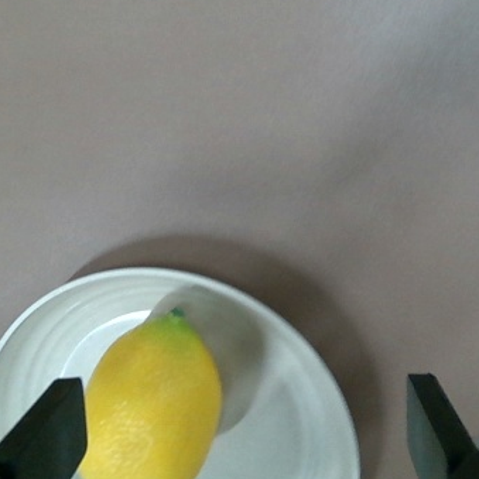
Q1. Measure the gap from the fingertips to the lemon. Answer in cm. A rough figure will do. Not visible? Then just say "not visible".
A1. 8 cm

